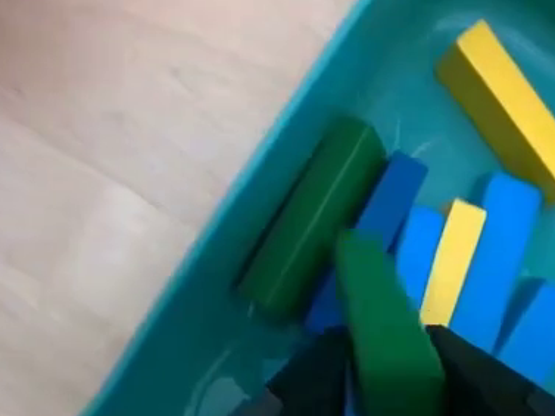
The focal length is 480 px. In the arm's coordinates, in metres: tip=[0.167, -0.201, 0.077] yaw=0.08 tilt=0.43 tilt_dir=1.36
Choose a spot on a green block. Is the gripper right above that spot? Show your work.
Green block: pixel (383, 340)
Going straight down, the gripper lands at: (385, 342)
Gap right in the image ≈ -0.004 m
Gap up in the image ≈ 0.002 m
Image right, in the arm's axes = (cos(yaw), sin(yaw)) = (cos(0.08), sin(0.08)) = (0.997, 0.080)
Image up, in the arm's axes = (-sin(yaw), cos(yaw)) = (-0.080, 0.997)
Move = gap right × image right + gap up × image up = -0.004 × (0.997, 0.080) + 0.002 × (-0.080, 0.997) = (-0.004, 0.002) m
Goal = tip + move = (0.167, -0.201) + (-0.004, 0.002) = (0.163, -0.199) m
Distance to move = √((-0.004)² + 0.002²) = 0.004 m
Lined up (within 0.02 m)? 0.004 < 0.02, so yes
